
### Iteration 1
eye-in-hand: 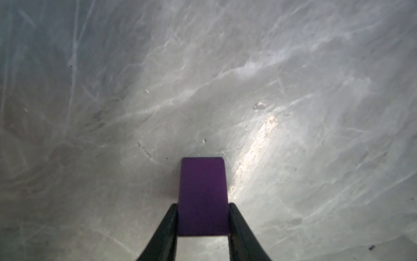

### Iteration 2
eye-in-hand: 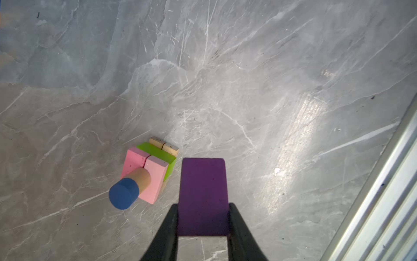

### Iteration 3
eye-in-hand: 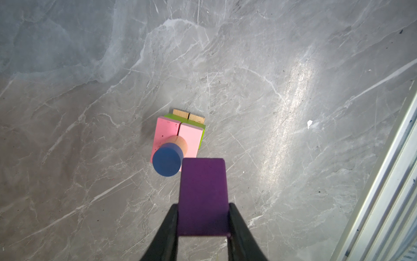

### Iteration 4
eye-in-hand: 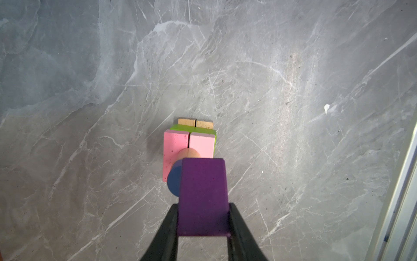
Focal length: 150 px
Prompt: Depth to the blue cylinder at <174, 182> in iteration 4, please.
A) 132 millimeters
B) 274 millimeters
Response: A

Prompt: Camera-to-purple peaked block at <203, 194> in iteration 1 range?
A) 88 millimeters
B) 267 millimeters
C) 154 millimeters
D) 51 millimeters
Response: A

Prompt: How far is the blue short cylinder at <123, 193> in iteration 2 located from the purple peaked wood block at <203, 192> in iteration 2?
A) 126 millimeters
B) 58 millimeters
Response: A

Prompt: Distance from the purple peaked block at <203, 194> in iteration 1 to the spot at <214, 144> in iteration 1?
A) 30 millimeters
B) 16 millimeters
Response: A

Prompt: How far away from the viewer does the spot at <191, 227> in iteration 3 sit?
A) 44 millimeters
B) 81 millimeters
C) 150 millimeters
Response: B

